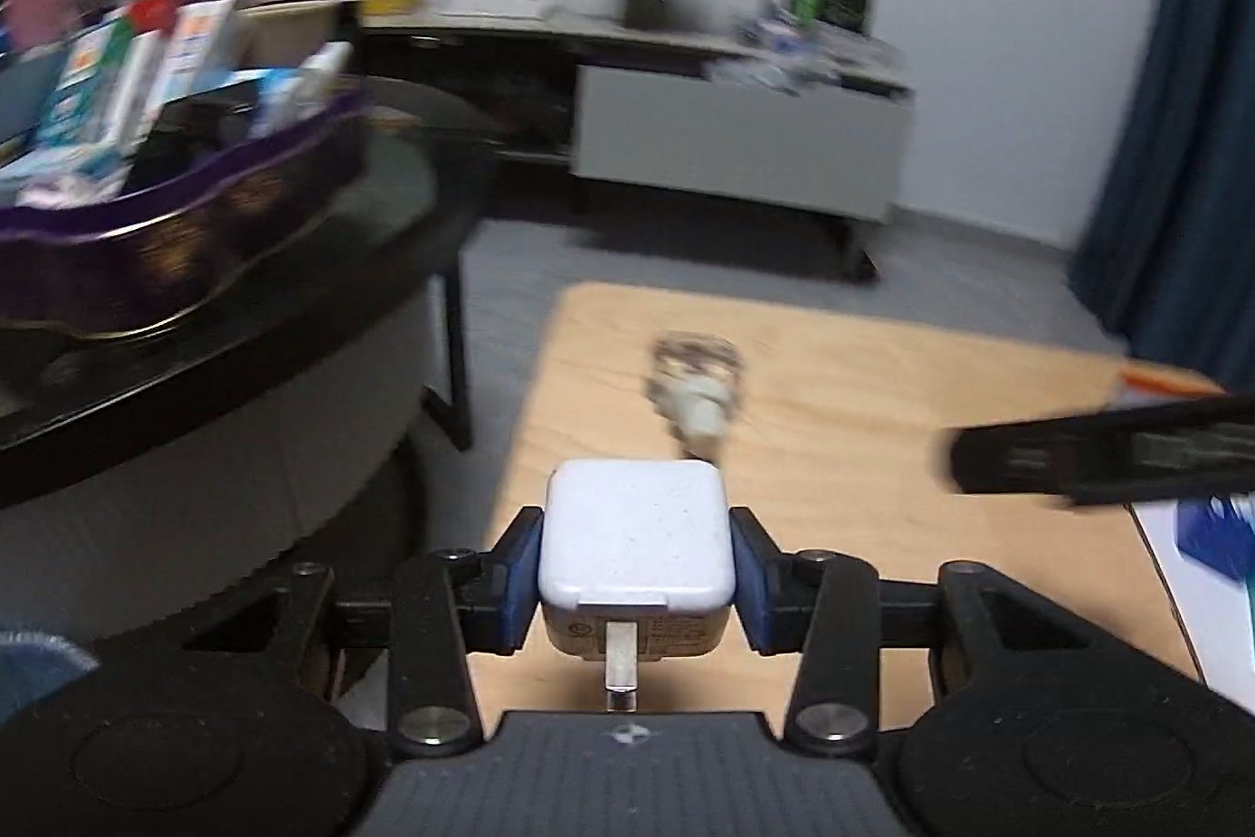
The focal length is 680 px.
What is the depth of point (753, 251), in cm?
142.7
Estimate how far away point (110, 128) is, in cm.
30.1
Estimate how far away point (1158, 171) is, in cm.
118.2
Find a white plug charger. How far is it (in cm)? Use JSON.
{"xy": [636, 557], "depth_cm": 12.7}
